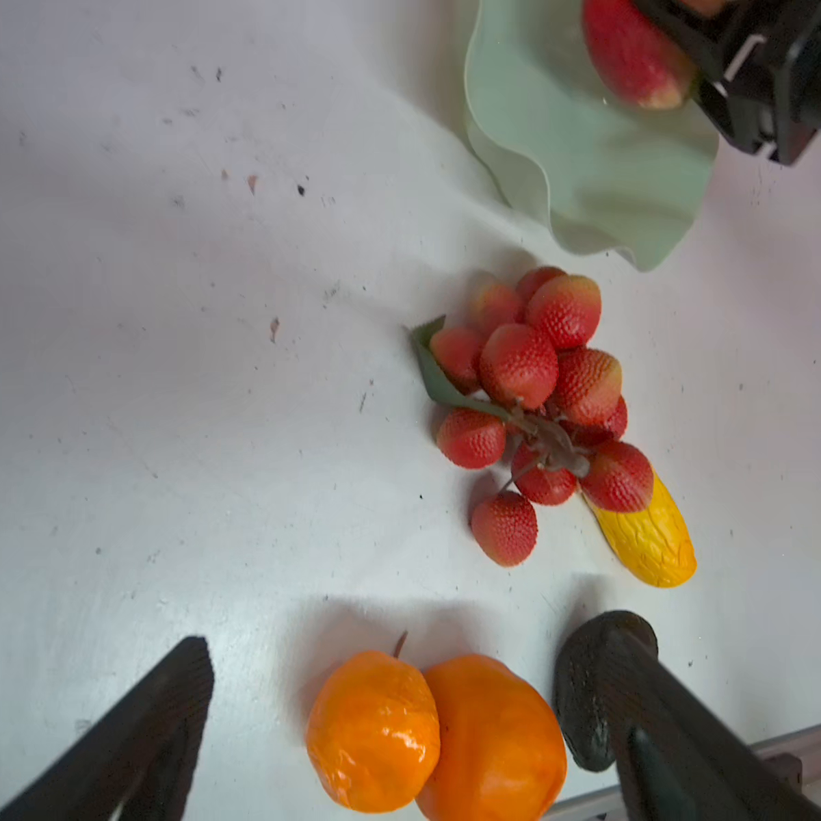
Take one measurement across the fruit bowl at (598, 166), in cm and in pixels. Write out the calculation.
Physical size ≈ 18.5 cm
Edge pixels: (472, 34), (686, 232)
Size in the image = √((686 − 472)² + (232 − 34)²) = 292 px
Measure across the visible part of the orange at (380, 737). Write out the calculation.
Physical size ≈ 5.6 cm
Edge pixels: (314, 704), (435, 765)
Size in the image = √((435 − 314)² + (765 − 704)²) = 136 px
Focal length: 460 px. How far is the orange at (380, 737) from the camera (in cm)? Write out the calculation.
Depth = focal length × physical size / size in the image = 460 × 5.6 / 136 = 18.9 cm
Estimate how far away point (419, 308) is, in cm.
26.1
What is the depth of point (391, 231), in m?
0.253
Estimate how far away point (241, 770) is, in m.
0.205
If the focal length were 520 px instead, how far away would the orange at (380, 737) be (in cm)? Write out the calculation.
Depth = focal length × physical size / size in the image = 520 × 5.6 / 136 = 21.4 cm
